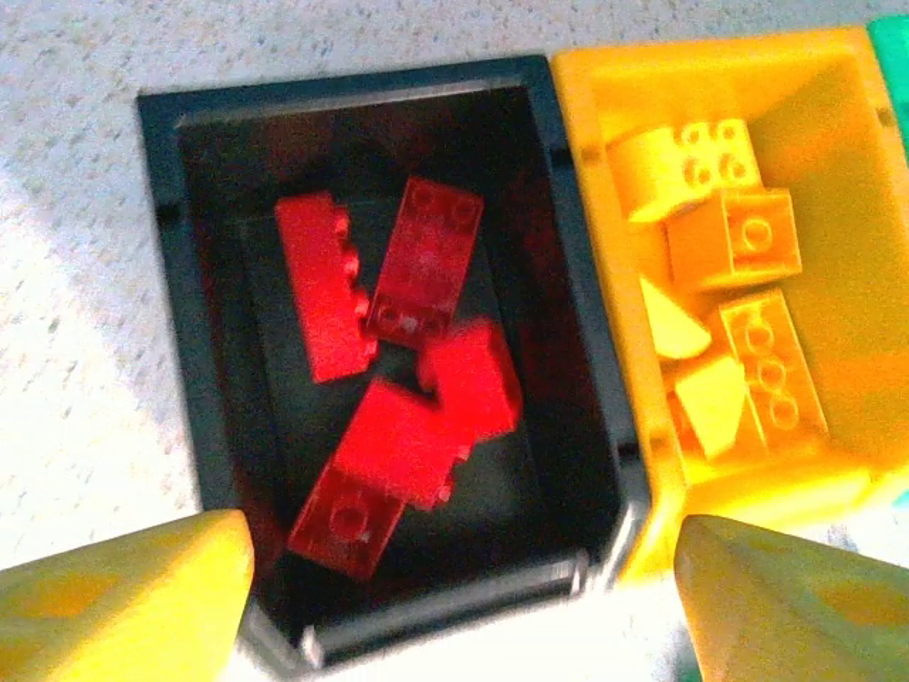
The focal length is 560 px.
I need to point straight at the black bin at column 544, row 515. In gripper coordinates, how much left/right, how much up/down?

You'd move 1.3 inches right and 3.7 inches down.

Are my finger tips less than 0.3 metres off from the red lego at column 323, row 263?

Yes

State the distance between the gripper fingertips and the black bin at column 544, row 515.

That's about 5.6 inches.

